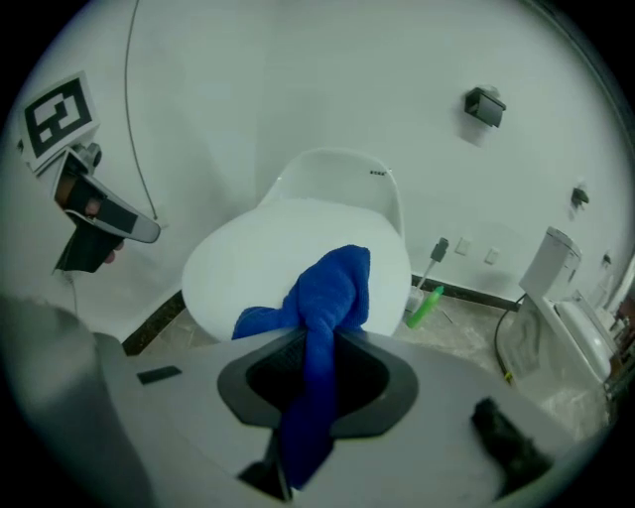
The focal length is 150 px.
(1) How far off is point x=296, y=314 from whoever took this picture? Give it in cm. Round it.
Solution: 11 centimeters
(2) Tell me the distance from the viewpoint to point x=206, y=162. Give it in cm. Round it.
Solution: 50 centimeters
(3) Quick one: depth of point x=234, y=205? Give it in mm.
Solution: 743 millimeters
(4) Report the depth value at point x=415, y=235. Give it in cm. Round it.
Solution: 72 centimeters
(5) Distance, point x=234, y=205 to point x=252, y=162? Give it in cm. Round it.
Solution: 28 centimeters
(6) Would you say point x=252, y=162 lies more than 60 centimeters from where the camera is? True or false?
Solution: True
